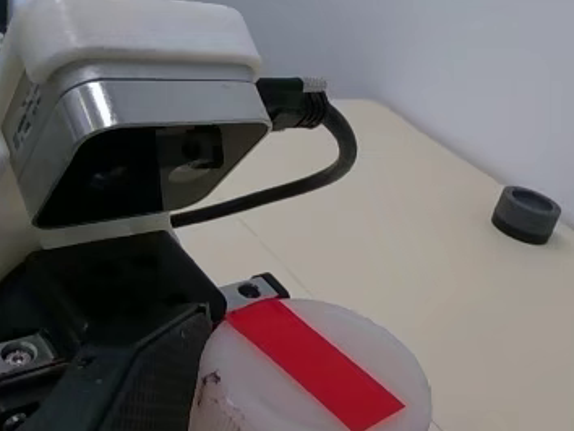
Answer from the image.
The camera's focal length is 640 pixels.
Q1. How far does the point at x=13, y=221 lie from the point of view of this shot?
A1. 14.5 cm

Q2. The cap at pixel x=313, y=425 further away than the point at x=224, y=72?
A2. no

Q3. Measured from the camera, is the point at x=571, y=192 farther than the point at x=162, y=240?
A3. yes

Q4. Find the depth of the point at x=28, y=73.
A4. 11.5 cm

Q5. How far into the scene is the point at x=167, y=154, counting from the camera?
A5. 12.7 cm

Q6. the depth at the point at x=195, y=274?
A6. 15.7 cm

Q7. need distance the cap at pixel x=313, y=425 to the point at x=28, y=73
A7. 7.6 cm

